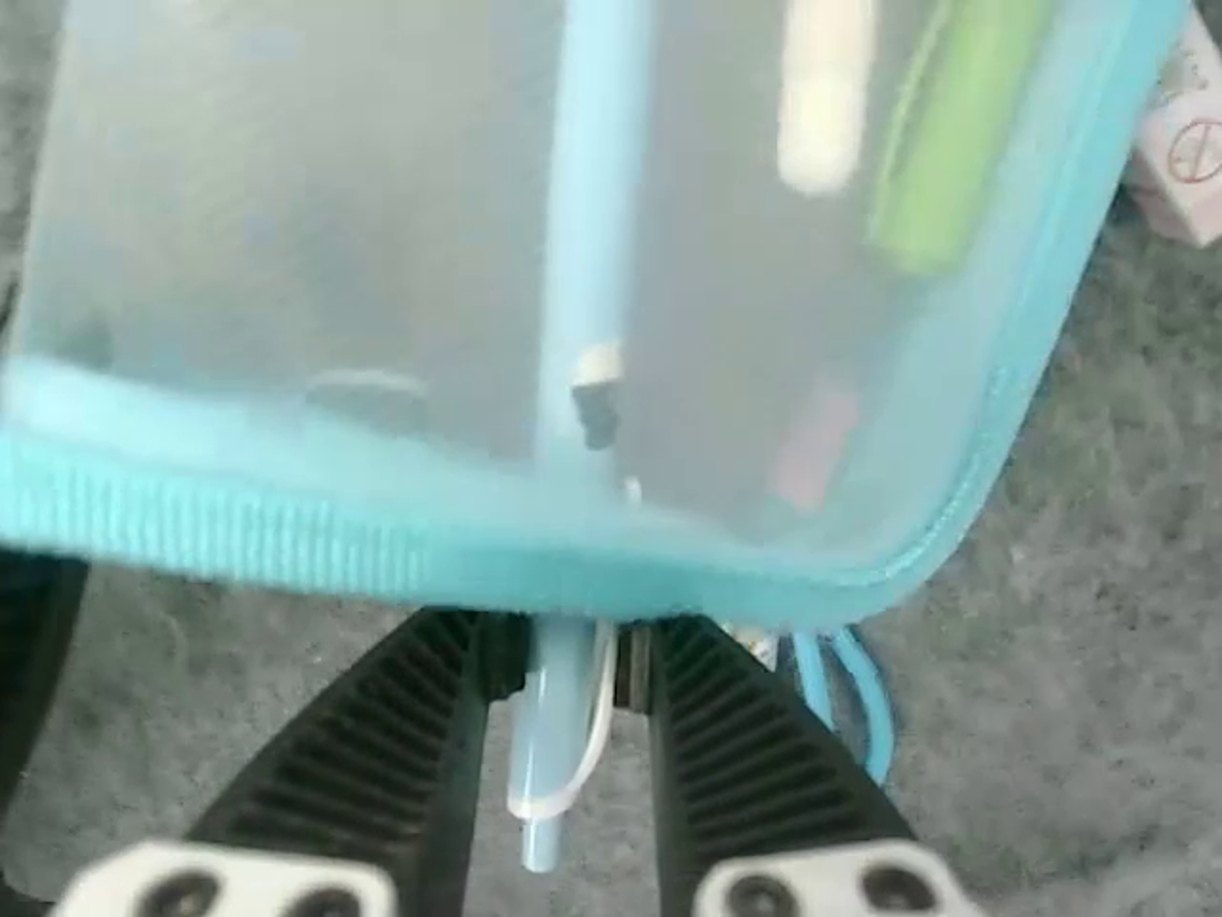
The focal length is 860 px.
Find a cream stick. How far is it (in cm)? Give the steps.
Pixel: (825, 98)
Edge pixels: (781, 93), (865, 100)
Size in pixels = sqrt((865 - 781)**2 + (100 - 93)**2) = 84 px
Real size ~ 1.4 cm
Depth = focal length * real size / size in pixels = 860 * 1.4 / 84 = 14.3 cm
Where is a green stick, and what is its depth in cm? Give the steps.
Pixel: (955, 134)
Edge pixels: (898, 108), (1005, 147)
Size in pixels = sqrt((1005 - 898)**2 + (147 - 108)**2) = 114 px
Real size ~ 1.9 cm
Depth = focal length * real size / size in pixels = 860 * 1.9 / 114 = 14.3 cm
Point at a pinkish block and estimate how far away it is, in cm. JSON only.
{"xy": [1184, 119], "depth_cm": 15.7}
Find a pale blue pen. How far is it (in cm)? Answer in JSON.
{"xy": [550, 755], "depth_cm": 13.1}
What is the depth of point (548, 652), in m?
0.123
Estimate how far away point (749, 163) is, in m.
0.151
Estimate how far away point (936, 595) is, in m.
0.200
